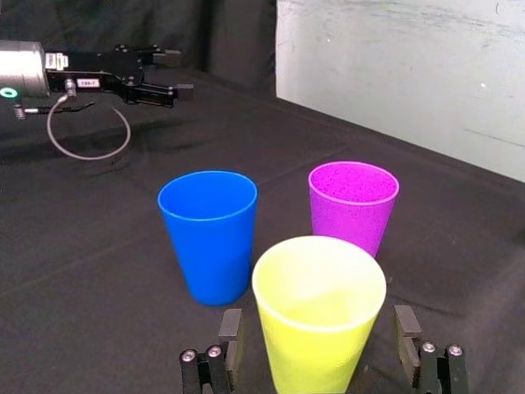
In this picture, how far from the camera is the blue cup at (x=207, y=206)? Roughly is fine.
The depth is 28 centimetres.
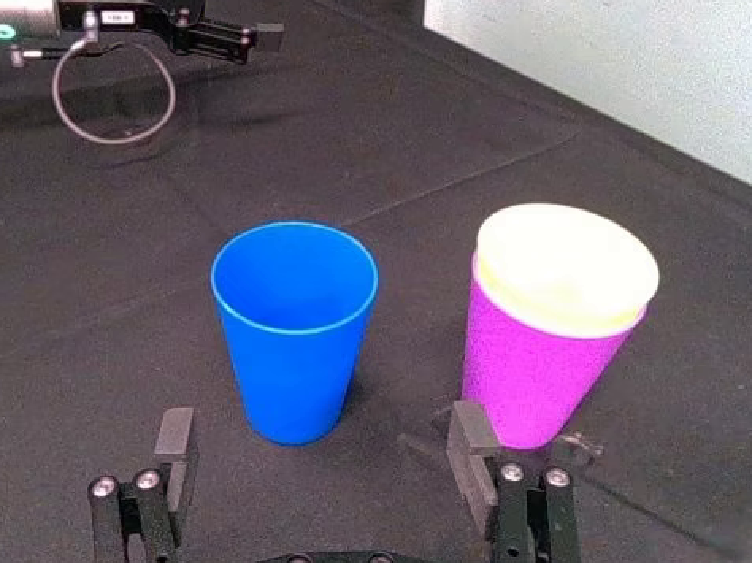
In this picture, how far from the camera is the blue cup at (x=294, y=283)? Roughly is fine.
The depth is 28 centimetres.
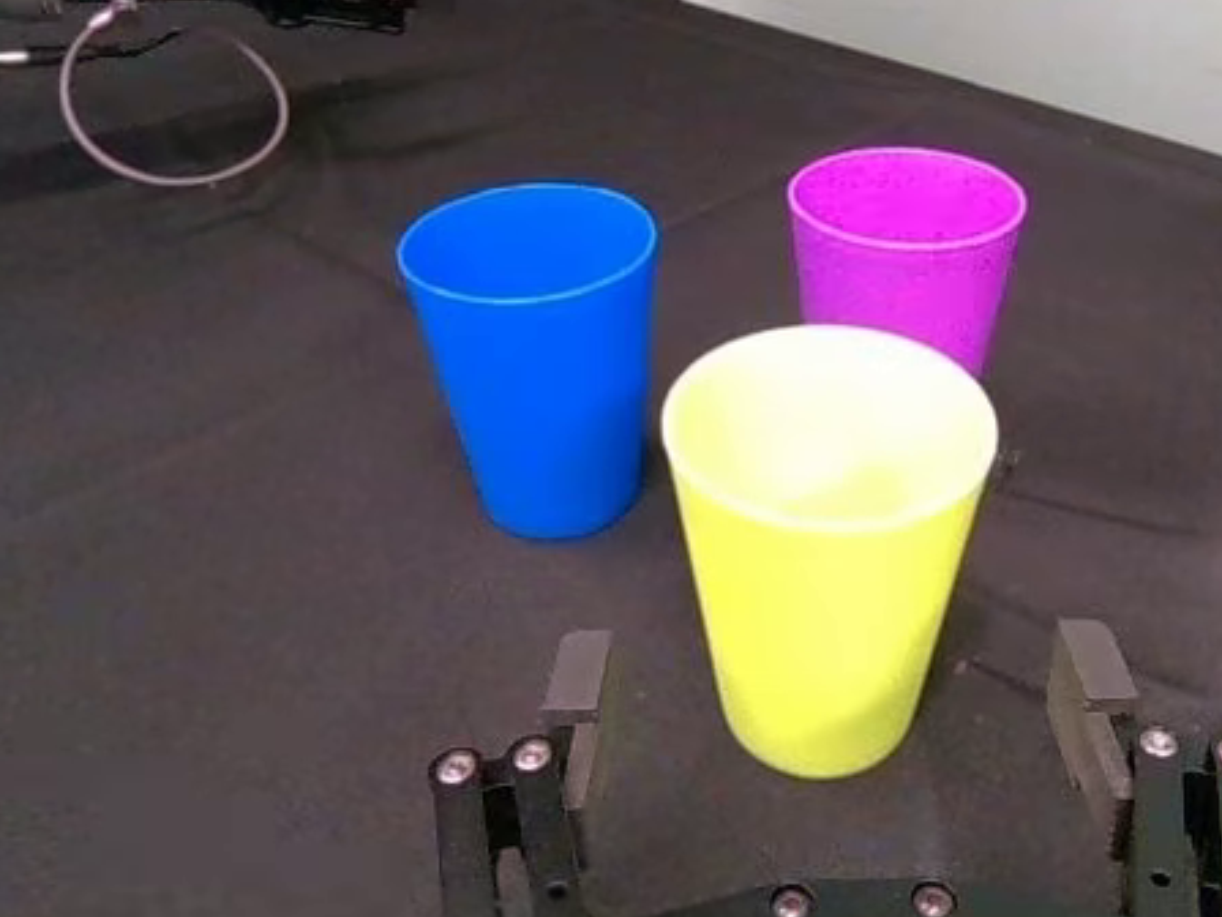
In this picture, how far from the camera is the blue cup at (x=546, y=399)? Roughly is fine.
The depth is 26 centimetres.
